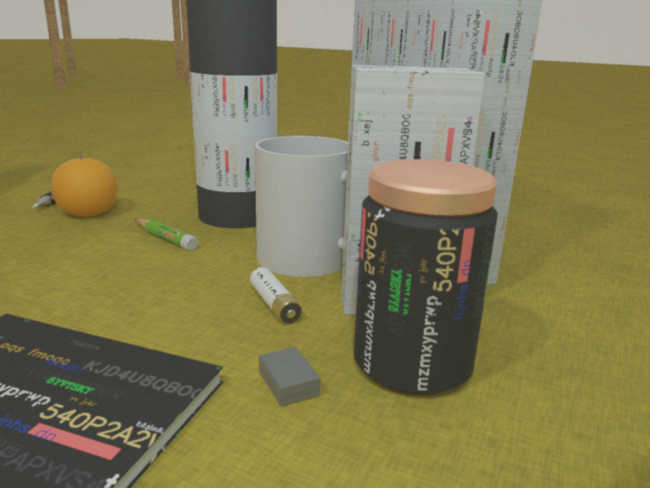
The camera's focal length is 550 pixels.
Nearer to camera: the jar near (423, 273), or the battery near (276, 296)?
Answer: the jar
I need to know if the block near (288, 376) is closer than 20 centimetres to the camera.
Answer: nope
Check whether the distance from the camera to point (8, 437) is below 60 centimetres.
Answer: yep
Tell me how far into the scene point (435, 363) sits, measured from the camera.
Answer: 31.1 centimetres
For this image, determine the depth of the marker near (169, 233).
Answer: 52.8 centimetres
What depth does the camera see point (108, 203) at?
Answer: 59.0 centimetres
